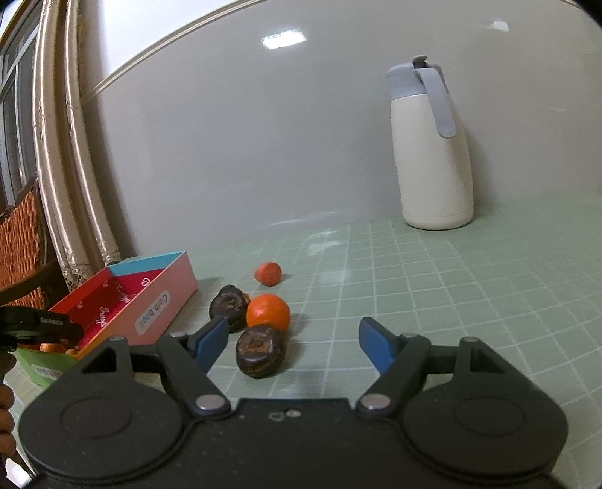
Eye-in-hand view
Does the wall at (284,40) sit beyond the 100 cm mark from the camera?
No.

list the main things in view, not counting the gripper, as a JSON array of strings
["cream and grey thermos jug", "orange fruit", "small red fruit", "two dark brown round fruits", "pink and blue open box", "green checked table surface", "beige curtain", "woven chair", "window", "grey wall"]

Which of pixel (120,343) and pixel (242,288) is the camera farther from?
Comparing how far pixel (120,343) and pixel (242,288) are from the camera, the farther is pixel (242,288).

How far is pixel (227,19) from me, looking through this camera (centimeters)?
Pixel (227,19) appears at a camera distance of 45.0 cm.

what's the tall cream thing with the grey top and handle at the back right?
a thermos jug

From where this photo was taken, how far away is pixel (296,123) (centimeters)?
Pixel (296,123) sits 51.4 cm from the camera.

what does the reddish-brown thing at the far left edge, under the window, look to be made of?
It looks like woven wicker or rattan.

